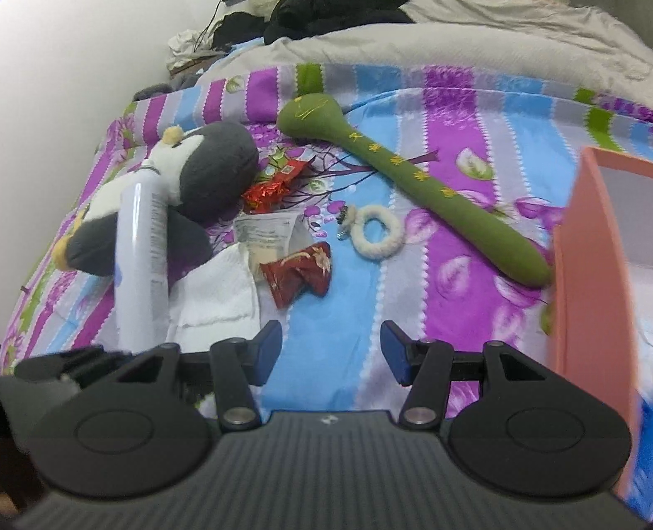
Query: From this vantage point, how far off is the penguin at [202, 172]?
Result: 12.6 inches
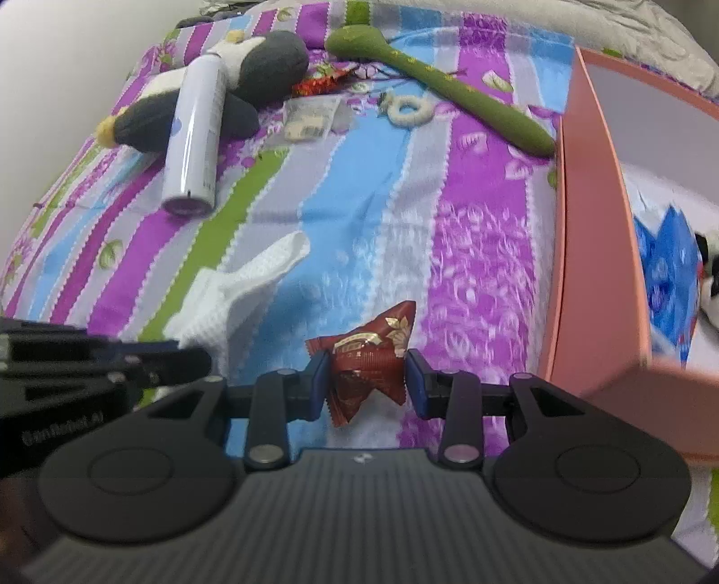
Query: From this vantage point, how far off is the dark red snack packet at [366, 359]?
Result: 5.5 inches
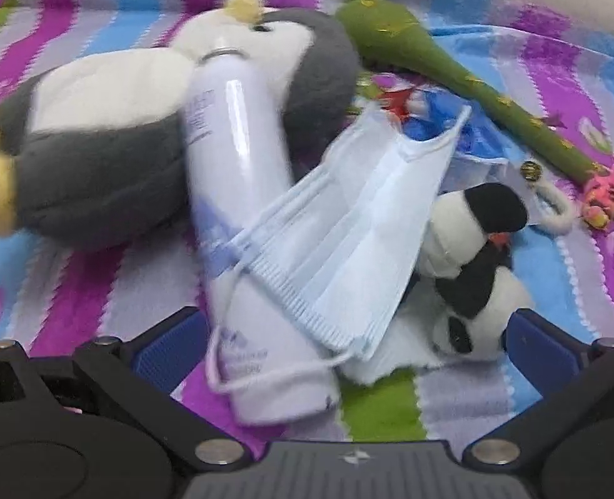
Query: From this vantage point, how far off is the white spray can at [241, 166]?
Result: 9.9 inches
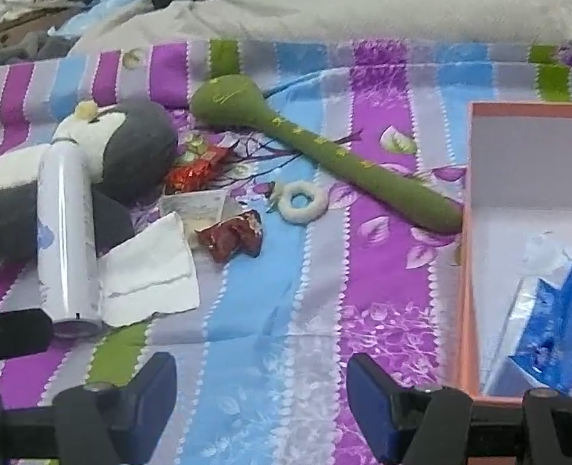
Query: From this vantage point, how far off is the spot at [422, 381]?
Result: 13.9 inches
